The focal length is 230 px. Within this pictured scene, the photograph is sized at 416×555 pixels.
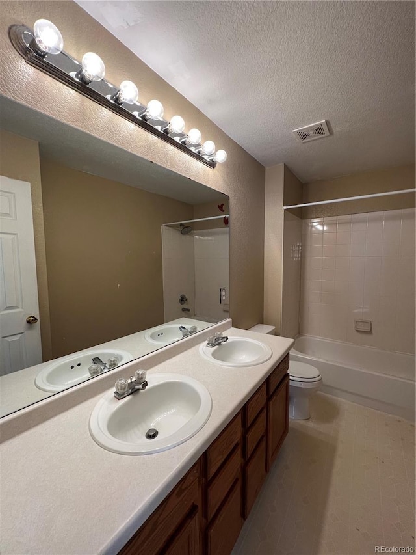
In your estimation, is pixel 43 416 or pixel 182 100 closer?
pixel 43 416

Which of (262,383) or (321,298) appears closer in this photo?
(262,383)

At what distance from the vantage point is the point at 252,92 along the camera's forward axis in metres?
1.34

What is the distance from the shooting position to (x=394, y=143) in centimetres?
191

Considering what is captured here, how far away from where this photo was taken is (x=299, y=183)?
109 inches

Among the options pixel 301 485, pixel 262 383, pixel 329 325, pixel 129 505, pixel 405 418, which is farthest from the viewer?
pixel 329 325

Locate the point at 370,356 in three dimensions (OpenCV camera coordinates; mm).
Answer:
(1810, 878, 2572)

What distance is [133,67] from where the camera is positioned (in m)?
1.09

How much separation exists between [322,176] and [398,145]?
0.76m

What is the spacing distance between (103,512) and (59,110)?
4.01 ft

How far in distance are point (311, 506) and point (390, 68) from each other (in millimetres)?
2398

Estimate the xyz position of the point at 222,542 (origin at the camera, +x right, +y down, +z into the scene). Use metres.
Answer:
(0.06, 1.04, 0.91)

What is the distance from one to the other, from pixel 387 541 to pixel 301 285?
2.22 metres

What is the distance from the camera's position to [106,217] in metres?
1.05

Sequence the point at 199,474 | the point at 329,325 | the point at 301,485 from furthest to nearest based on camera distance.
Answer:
1. the point at 329,325
2. the point at 301,485
3. the point at 199,474

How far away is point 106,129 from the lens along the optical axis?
1.01 meters

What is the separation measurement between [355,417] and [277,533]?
129 cm

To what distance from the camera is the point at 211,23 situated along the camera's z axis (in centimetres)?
96

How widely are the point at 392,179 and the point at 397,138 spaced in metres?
0.71

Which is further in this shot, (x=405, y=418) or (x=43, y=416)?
(x=405, y=418)

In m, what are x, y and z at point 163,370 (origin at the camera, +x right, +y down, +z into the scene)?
(-0.23, 0.47, 1.17)

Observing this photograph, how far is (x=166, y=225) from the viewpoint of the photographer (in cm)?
134

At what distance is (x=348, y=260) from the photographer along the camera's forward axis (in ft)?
8.82
